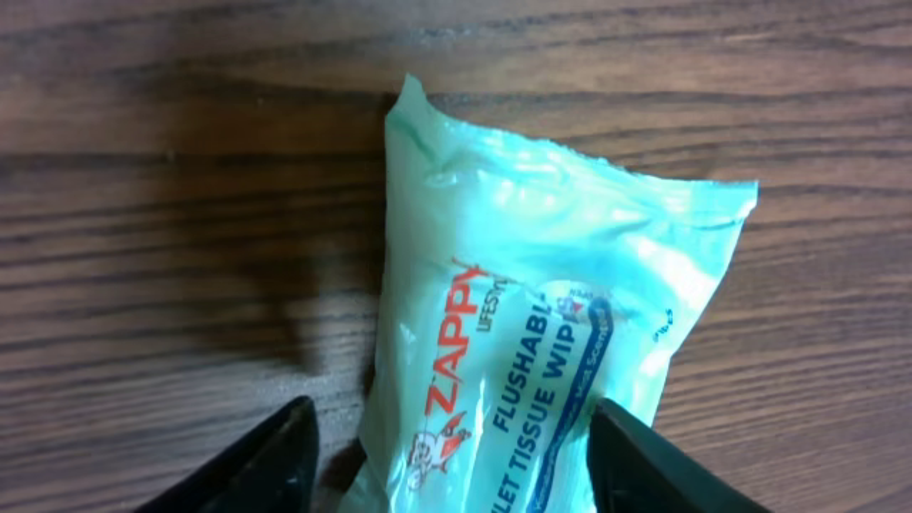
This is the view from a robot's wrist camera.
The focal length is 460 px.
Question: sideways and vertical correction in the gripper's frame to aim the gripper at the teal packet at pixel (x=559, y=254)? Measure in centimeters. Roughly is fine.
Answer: It's 2 centimeters right and 3 centimeters up in the gripper's frame.

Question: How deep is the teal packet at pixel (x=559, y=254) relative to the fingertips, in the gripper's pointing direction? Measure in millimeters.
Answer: 13 millimeters from the fingertips.

